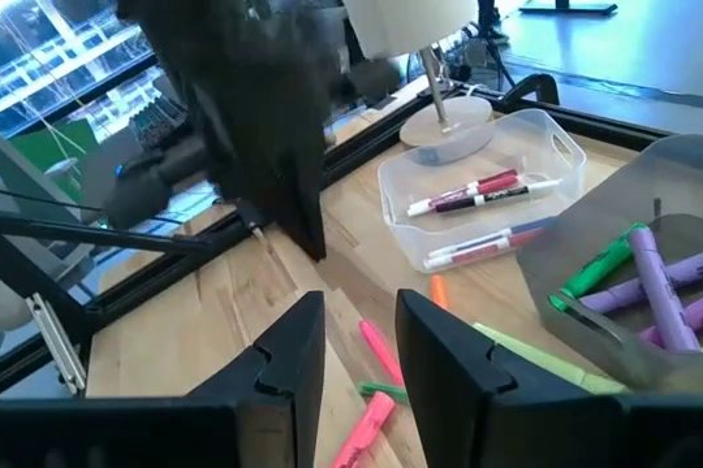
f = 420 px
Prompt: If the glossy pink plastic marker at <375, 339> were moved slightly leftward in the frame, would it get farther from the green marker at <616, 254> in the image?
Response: yes

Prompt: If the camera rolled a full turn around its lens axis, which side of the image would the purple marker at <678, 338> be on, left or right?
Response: right

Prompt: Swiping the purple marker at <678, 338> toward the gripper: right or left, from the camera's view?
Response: left

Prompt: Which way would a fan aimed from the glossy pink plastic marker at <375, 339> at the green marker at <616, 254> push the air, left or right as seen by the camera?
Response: right

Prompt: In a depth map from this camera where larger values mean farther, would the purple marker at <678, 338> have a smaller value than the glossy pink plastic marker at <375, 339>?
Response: yes

